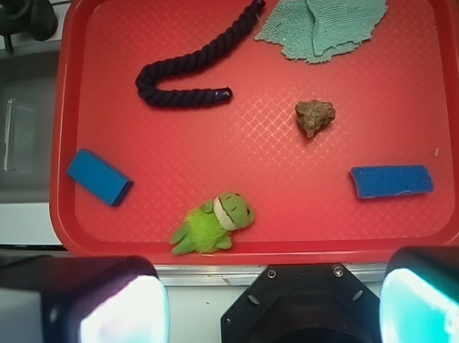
> If one person said the rock near (314,116) is left of the plush near (215,222) and another said the plush near (215,222) is left of the rock near (314,116), which claim would be wrong, the first claim or the second claim?
the first claim
> If the image is rotated 180 degrees, which side of the foam block near (100,177) does the rock near (314,116) end up on: right or left?
left
> Tearing strips off a print of this image starting at its bottom, which of the plush near (215,222) or the rock near (314,116) is torn away first?
the plush
> A tool is carried from the plush near (215,222) straight over to the foam block near (100,177). Does it head right or left in the picture?
left
